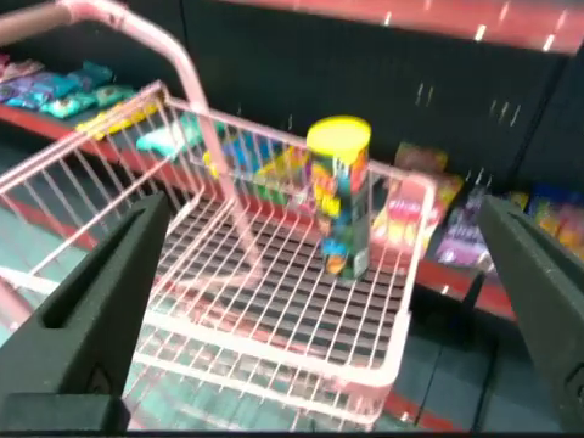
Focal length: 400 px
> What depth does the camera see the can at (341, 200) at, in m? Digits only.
0.45
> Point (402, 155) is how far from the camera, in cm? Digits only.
91
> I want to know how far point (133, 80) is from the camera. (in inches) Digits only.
48
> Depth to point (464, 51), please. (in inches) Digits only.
29
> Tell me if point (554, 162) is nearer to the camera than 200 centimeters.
yes
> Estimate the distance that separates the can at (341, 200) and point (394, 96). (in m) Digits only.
0.50
